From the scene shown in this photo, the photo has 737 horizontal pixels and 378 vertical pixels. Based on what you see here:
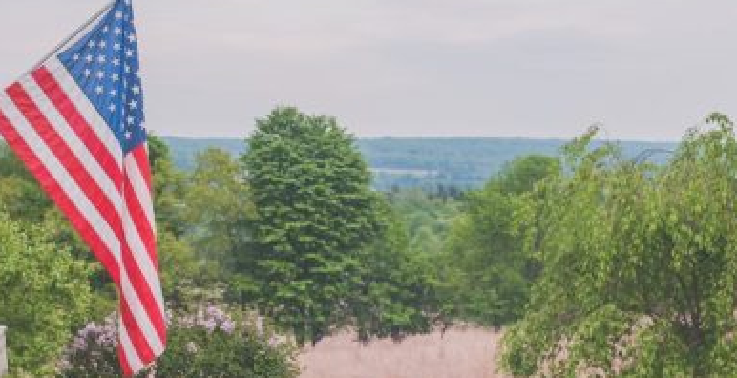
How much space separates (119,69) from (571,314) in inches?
529

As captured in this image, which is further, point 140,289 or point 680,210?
point 680,210

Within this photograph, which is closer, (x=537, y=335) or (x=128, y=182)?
(x=128, y=182)

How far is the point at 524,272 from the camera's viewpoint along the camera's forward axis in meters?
70.1

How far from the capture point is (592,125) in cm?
2242

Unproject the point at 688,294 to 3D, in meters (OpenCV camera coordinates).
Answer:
(4.61, 1.53, 21.07)

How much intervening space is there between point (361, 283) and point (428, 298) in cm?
906

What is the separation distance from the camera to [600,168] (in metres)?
22.1

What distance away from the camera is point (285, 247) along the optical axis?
59498 mm

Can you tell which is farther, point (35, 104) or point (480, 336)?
point (480, 336)

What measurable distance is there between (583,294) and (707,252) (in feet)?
6.21

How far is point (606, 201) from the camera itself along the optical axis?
21437 mm

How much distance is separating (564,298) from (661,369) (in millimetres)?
1817

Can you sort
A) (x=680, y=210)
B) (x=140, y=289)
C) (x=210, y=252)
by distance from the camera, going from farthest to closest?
(x=210, y=252)
(x=680, y=210)
(x=140, y=289)

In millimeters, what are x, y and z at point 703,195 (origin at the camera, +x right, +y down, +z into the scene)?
(4700, 92, 20497)

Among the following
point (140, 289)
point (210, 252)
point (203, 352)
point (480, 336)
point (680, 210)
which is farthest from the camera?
point (210, 252)

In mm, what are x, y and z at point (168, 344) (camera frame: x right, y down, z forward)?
(-1869, 1460, 13875)

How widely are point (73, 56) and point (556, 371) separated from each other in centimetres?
1377

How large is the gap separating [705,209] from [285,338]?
789 centimetres

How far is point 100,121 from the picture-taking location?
9354mm

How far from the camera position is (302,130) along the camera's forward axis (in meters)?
62.5

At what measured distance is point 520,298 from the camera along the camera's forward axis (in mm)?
68113

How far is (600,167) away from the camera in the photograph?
22135 mm
